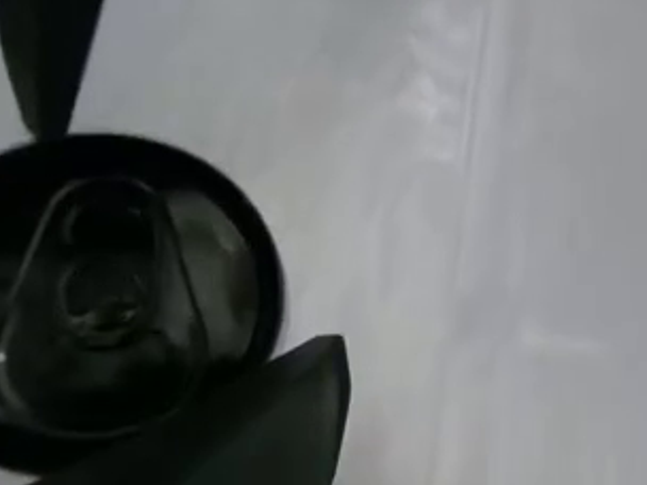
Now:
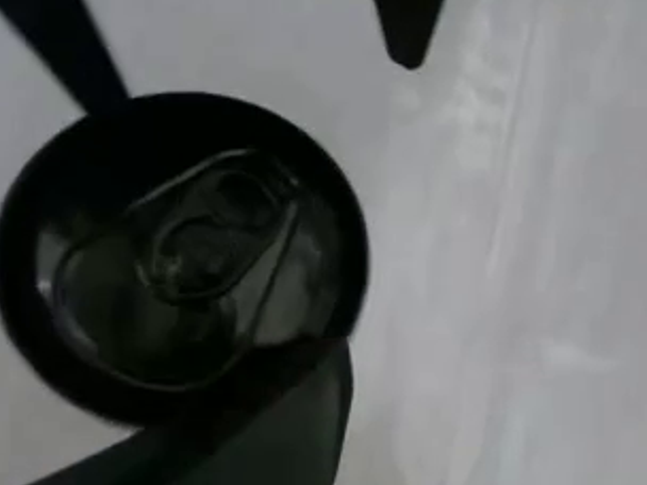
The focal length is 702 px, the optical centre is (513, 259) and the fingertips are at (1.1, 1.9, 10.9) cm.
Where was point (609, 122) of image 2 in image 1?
[563, 105]
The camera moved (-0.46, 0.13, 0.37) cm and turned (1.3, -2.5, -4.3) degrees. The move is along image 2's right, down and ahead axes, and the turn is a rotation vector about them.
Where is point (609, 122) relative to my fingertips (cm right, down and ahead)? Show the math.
In image 1: (563, 105)
Lens distortion: small
Without the rotation = (563, 105) rotated by (-1.3, 2.5, 4.3) degrees = (604, 126)
Disparity in x = 604 - 609 = -5 px, too small to triangulate
Depth ≈ 33.6 cm
Right of the camera = (x - centre x) · depth / focal length = (609 - 513) · 33.6 / 702 = 4.6 cm
Down from the camera = (y - centre y) · depth / focal length = (122 - 259) · 33.6 / 702 = -6.6 cm
From the fingertips = (right, down, depth) - fingertips = (4.6, -6.6, 33.6) - (1.1, 1.9, 10.9) = (3.5, -8.5, 22.7) cm
Would the fingertips close on that exact spot? no
